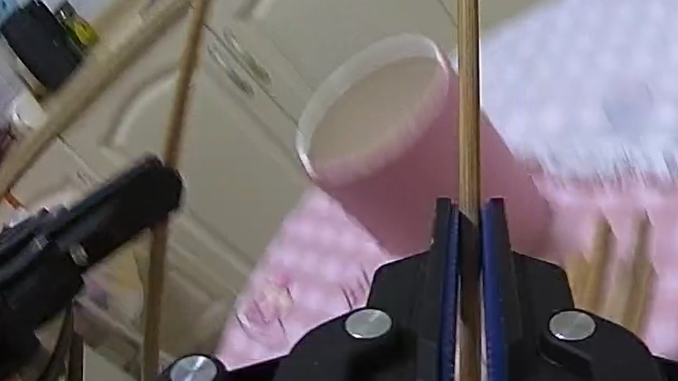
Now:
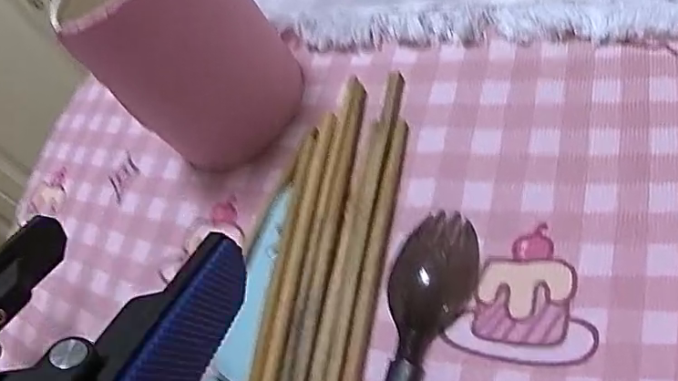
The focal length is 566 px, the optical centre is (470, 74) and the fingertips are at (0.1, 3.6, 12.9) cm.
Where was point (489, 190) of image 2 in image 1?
out of view
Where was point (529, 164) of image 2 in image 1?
out of view
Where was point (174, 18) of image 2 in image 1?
[427, 162]
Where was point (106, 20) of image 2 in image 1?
[369, 176]
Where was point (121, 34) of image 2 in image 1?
[381, 183]
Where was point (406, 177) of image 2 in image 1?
[652, 320]
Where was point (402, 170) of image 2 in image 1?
[647, 314]
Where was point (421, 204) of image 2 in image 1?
[665, 348]
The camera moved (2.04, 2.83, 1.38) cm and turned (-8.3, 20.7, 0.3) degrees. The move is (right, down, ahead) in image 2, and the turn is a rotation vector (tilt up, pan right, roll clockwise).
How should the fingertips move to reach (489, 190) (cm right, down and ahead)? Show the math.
In image 1: out of view, so can't triangulate
Depth ≈ 21.7 cm
Right of the camera = (x - centre x) * depth / focal length = (489 - 470) * 21.7 / 566 = 0.7 cm
Down from the camera = (y - centre y) * depth / focal length = (190 - 74) * 21.7 / 566 = 4.4 cm
Offset = (right, down, depth) - fingertips = (0.7, 4.4, 21.7) - (0.1, 3.6, 12.9) = (0.6, 0.8, 8.8) cm
Between the fingers? no
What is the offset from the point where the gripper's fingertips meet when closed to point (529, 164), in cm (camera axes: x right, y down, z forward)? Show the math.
In image 1: out of view, so can't triangulate
Depth ≈ 22.0 cm
Right of the camera = (x - centre x) * depth / focal length = (529 - 470) * 22.0 / 566 = 2.3 cm
Down from the camera = (y - centre y) * depth / focal length = (164 - 74) * 22.0 / 566 = 3.5 cm
Offset = (right, down, depth) - fingertips = (2.3, 3.5, 22.0) - (0.1, 3.6, 12.9) = (2.2, -0.1, 9.1) cm
Between the fingers? no
